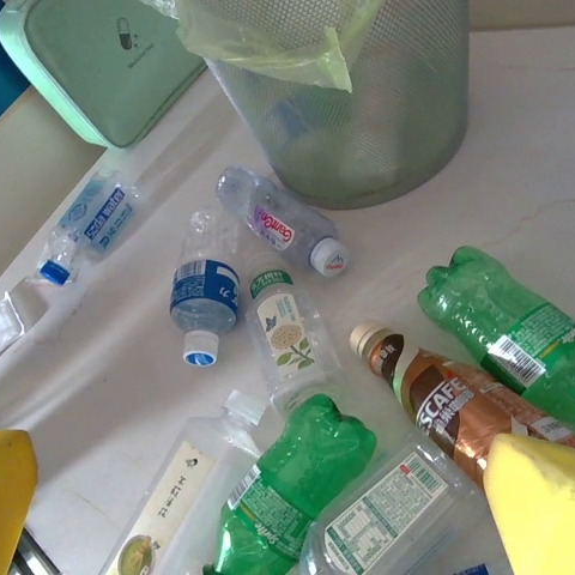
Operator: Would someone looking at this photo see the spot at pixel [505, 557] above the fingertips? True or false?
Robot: False.
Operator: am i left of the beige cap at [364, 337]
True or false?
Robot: True
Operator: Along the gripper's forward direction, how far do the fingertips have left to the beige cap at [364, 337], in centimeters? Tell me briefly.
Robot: Approximately 23.8 cm.
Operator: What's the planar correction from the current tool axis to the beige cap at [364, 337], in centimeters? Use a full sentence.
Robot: It's 8.1 cm right and 12.5 cm down in the gripper's frame.
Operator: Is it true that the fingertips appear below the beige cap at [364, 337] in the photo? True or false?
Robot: True.
